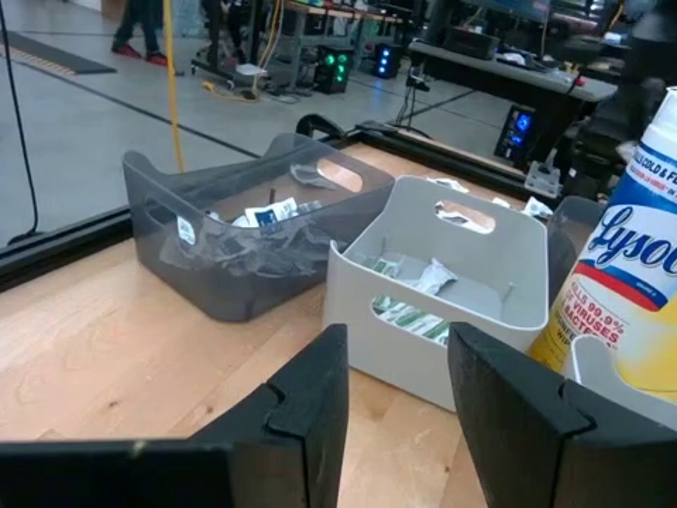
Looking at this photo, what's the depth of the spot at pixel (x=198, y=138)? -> ~268.3 centimetres
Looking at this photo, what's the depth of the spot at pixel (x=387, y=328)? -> ~27.5 centimetres
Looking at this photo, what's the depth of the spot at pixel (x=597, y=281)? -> ~26.6 centimetres
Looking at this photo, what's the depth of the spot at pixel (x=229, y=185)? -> ~40.2 centimetres
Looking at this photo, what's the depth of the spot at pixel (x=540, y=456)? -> ~6.3 centimetres
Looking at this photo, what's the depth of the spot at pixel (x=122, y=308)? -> ~31.1 centimetres
